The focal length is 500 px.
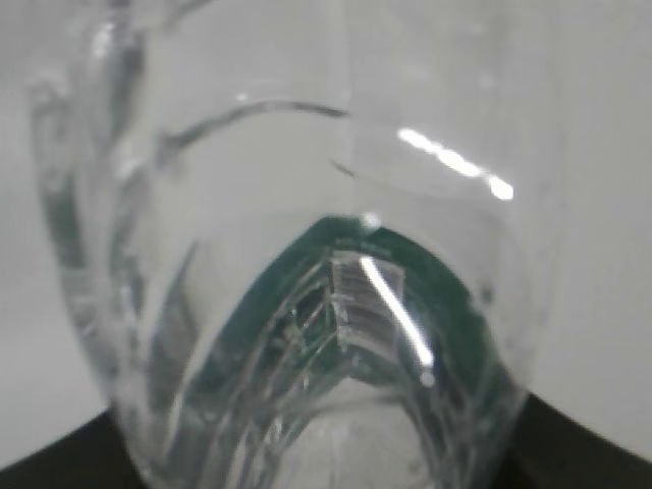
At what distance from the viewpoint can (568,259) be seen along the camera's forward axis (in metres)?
0.36

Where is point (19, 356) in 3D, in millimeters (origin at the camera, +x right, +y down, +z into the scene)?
(-169, 71, 276)

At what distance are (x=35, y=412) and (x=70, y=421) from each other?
0.03 m

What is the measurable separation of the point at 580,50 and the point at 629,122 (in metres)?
0.06

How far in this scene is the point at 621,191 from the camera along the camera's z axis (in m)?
0.35

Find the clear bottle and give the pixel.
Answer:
(305, 306)

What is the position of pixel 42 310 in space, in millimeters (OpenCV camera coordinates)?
(-164, 48, 290)

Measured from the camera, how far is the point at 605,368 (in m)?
0.33

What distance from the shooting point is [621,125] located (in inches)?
14.06

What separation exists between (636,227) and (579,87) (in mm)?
108

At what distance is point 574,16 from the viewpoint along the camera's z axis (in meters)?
0.37

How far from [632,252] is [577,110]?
0.11 meters

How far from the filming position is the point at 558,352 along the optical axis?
0.34m

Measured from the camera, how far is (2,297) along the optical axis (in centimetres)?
26.4

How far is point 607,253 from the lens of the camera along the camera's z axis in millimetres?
347
